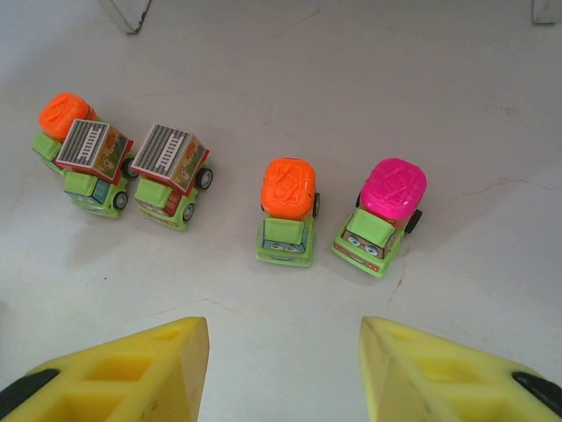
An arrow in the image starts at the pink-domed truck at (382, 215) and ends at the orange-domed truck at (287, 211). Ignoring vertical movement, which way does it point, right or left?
Left
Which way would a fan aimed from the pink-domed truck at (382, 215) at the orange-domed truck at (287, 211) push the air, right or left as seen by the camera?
Left
